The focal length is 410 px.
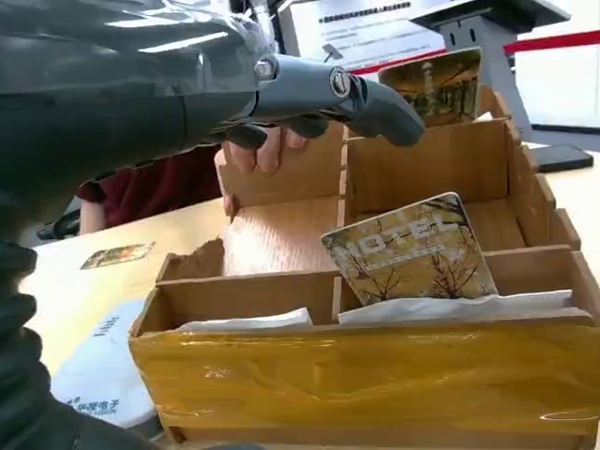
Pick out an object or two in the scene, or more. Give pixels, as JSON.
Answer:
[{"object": "card", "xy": [410, 252]}]

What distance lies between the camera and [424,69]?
21.9 cm

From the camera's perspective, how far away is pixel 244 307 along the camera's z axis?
193mm

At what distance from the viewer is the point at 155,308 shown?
190 mm

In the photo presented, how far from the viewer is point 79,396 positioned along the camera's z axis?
209 mm
